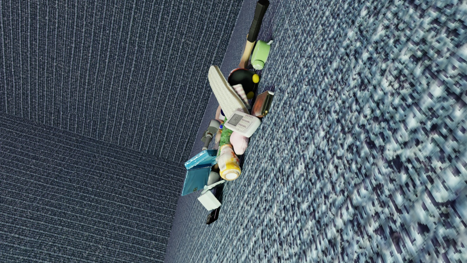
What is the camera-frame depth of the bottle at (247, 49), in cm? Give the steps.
Edge pixels: (251, 35), (242, 65)
Physical span across the view ≈ 13.6 cm
Span in pixels = √((251 − 242)² + (65 − 35)²) = 31 px
Focal length ≈ 330 px
Distance = focal length × physical span ÷ span in pixels = 330 × 13.6 ÷ 31 = 144.8 cm
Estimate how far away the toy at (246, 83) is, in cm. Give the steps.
Edge pixels: (229, 74), (254, 94)
Physical span across the view ≈ 11.0 cm
Span in pixels = √((254 − 229)² + (94 − 74)²) = 32 px
Distance = focal length × physical span ÷ span in pixels = 330 × 11.0 ÷ 32 = 113.4 cm
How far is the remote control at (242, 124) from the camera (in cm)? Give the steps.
Edge pixels: (229, 117), (256, 129)
Physical span across the view ≈ 8.4 cm
Span in pixels = √((256 − 229)² + (129 − 117)²) = 30 px
Distance = focal length × physical span ÷ span in pixels = 330 × 8.4 ÷ 30 = 92.4 cm
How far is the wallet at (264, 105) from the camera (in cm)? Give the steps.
Edge pixels: (266, 90), (257, 117)
Physical span across the view ≈ 7.8 cm
Span in pixels = √((266 − 257)² + (117 − 90)²) = 28 px
Distance = focal length × physical span ÷ span in pixels = 330 × 7.8 ÷ 28 = 91.9 cm
